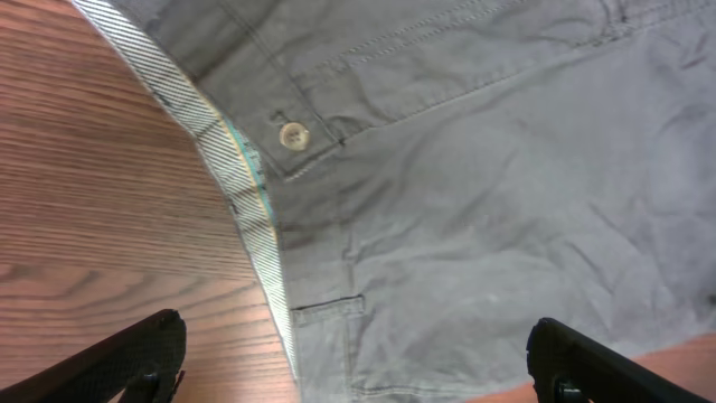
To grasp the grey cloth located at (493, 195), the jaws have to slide right.
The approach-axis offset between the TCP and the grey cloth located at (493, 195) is 14.8 centimetres.
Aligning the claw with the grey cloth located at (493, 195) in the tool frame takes 9.0 centimetres right and 3.0 centimetres down.
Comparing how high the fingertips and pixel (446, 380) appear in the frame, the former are higher.
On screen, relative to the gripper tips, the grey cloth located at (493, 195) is higher.
